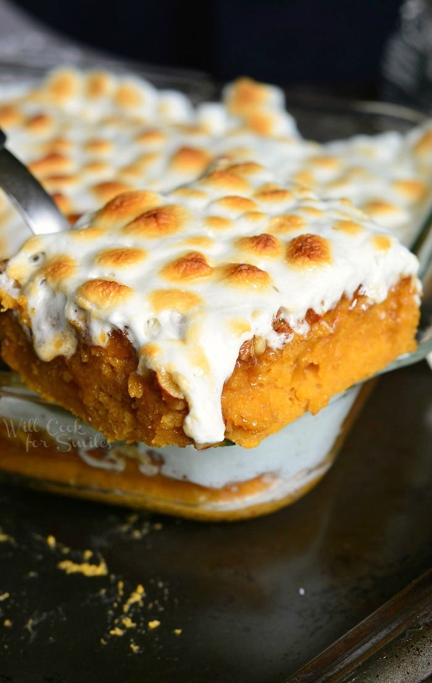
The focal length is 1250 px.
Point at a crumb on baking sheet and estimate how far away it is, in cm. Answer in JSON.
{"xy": [83, 567], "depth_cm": 37.5}
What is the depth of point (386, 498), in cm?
40.4
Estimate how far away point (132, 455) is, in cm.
37.5
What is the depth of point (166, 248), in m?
0.36
